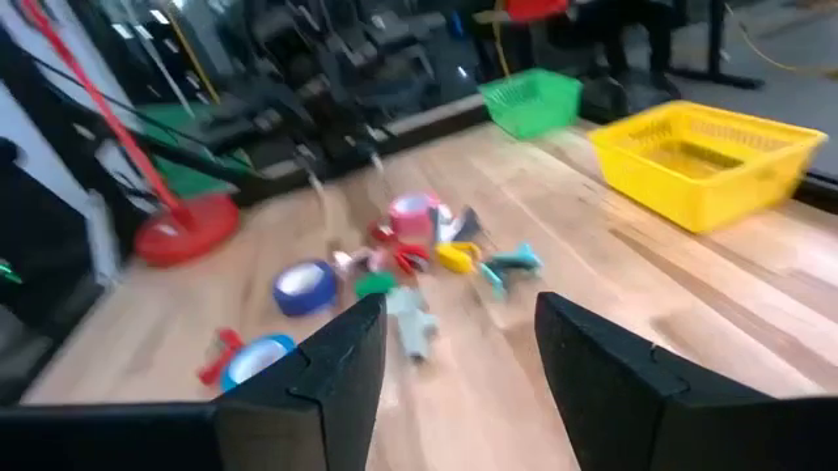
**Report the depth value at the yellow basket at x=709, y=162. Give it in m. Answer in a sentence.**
The z-distance from the camera to the yellow basket at x=709, y=162 is 0.420 meters.

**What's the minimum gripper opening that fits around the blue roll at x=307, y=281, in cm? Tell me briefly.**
The blue roll at x=307, y=281 measures 6.0 centimeters across.

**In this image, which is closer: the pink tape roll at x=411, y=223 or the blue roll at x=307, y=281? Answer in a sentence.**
Measured from the camera, the closer of the pink tape roll at x=411, y=223 and the blue roll at x=307, y=281 is the blue roll.

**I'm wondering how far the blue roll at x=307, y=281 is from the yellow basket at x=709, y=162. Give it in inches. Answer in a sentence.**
Measured in 3D, the distance from the yellow basket at x=709, y=162 to the blue roll at x=307, y=281 is 16.4 inches.

